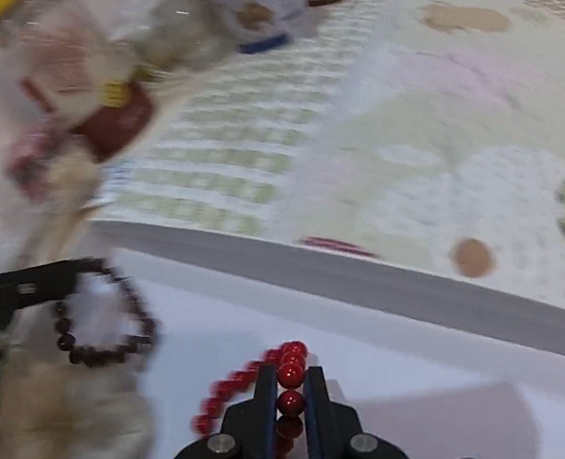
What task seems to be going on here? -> Beaded bracelets seem to be getting picked up or placed in a white tray or box.
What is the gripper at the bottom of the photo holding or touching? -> A string of red beads
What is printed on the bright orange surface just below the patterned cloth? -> The surface below the patterned cloth is white, not bright orange, and no printing can be seen on it.
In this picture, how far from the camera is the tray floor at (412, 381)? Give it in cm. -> Approximately 12.3 cm
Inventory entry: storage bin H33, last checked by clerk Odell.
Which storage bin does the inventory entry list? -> The entry lists storage bin H33.
